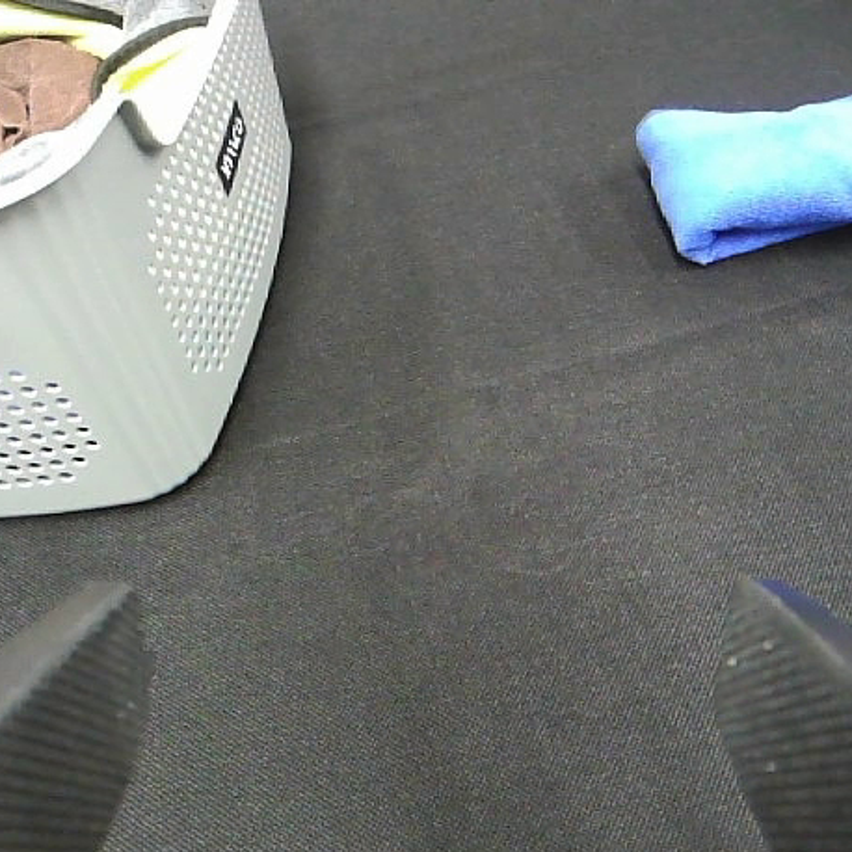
(1) How far ahead along the tool axis is the towel seen at (746, 181) from the TCP? (Unit: cm)
Solution: roughly 39.9 centimeters
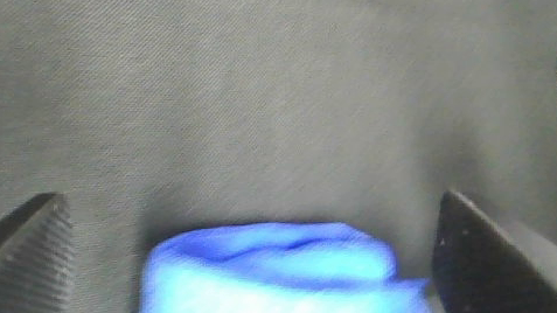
(2) How far ahead along the tool axis is the cloth seen at (252, 305) from the TCP? (Unit: cm)
Solution: roughly 12.3 centimeters
